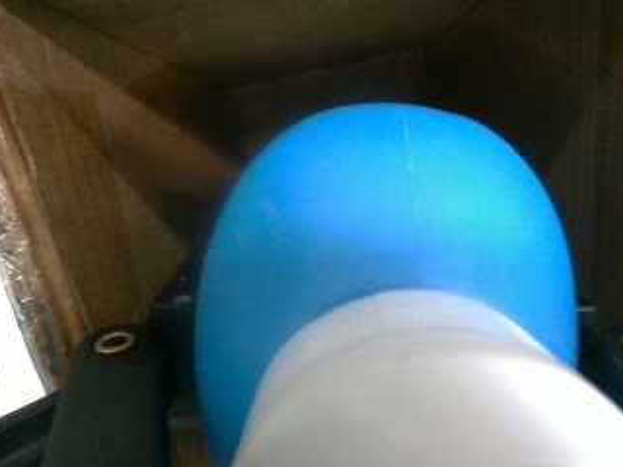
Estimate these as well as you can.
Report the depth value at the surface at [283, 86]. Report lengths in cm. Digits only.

21.0

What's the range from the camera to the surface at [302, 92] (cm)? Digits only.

21.0

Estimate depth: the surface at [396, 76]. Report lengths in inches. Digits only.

8.1

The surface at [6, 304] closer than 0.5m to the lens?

Yep

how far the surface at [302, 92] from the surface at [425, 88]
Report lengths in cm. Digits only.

5.9

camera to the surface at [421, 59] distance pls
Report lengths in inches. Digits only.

7.9

